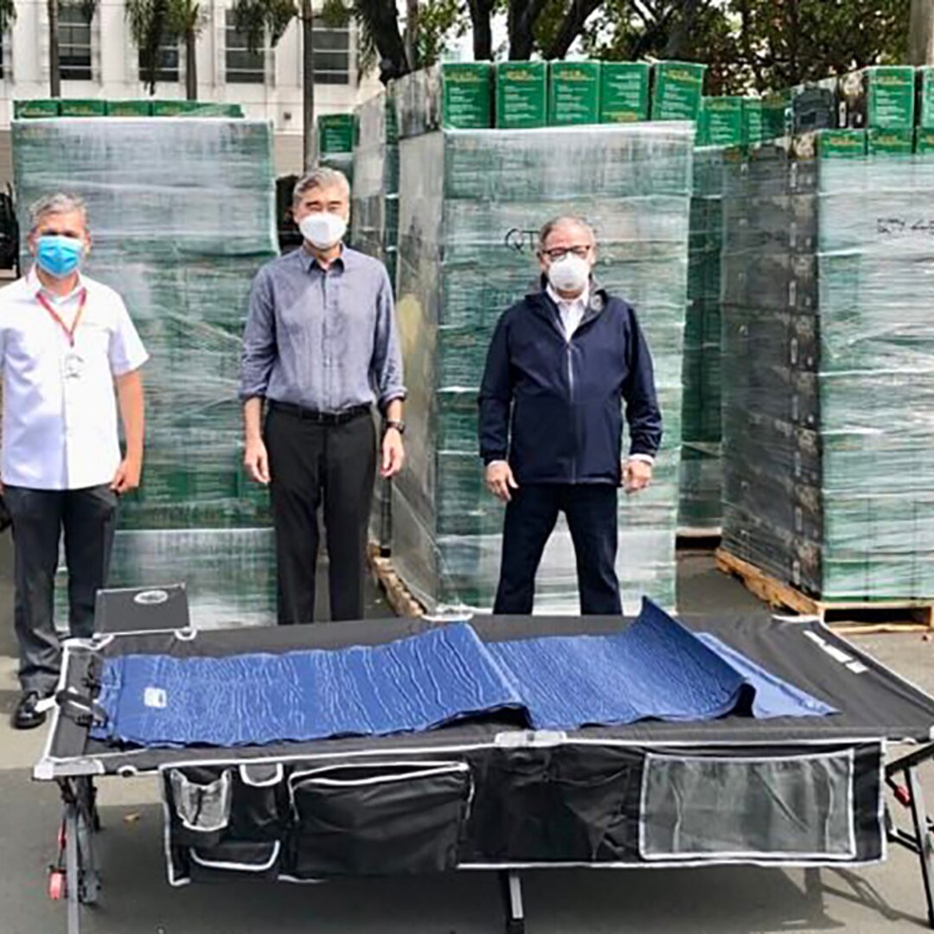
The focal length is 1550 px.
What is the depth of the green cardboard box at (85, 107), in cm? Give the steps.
Edges: (59, 108), (105, 107)
Physical size ≈ 20.7 cm
Size in the image = √((105 − 59)² + (108 − 107)²) = 46 px
Distance from the camera = focal length × physical size / size in the image = 1550 × 20.7 / 46 = 697.5 cm
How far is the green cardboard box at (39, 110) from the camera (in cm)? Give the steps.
Edges: (12, 110), (60, 108)
Physical size ≈ 21.0 cm
Size in the image = √((60 − 12)² + (110 − 108)²) = 48 px
Distance from the camera = focal length × physical size / size in the image = 1550 × 21.0 / 48 = 678.1 cm
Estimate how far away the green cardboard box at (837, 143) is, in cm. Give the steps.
Edges: (814, 143), (866, 142)
Physical size ≈ 22.4 cm
Size in the image = √((866 − 814)² + (143 − 142)²) = 52 px
Distance from the camera = focal length × physical size / size in the image = 1550 × 22.4 / 52 = 667.7 cm
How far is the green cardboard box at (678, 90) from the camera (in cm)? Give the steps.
Edges: (678, 60), (678, 120)
Physical size ≈ 24.5 cm
Size in the image = 120 − 60 = 60 px
Distance from the camera = focal length × physical size / size in the image = 1550 × 24.5 / 60 = 632.9 cm
